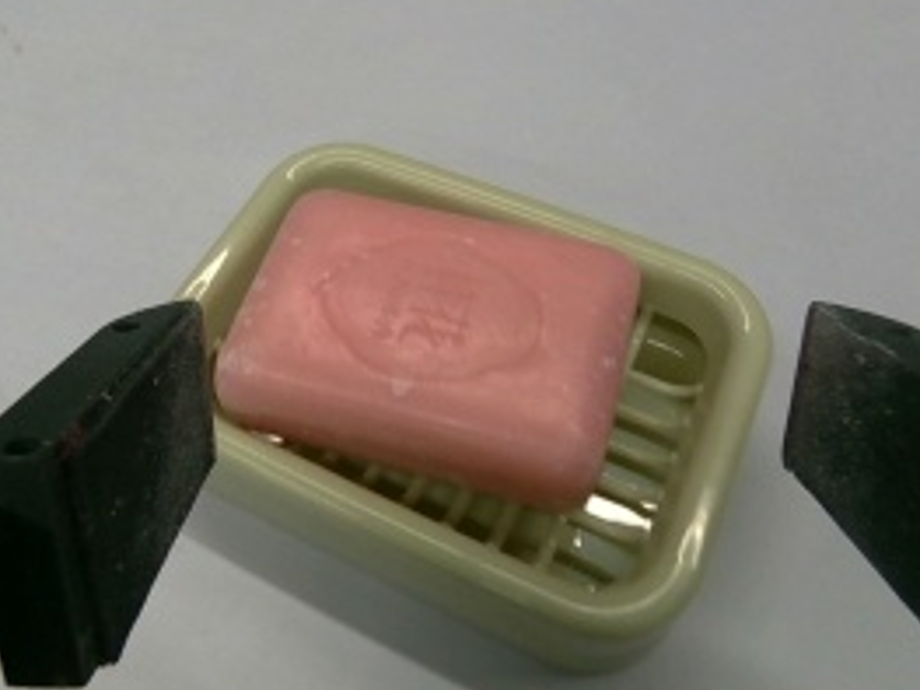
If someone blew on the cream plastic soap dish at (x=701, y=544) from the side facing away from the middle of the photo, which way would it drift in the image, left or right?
Left

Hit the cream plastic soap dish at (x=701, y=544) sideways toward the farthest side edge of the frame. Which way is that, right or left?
Left

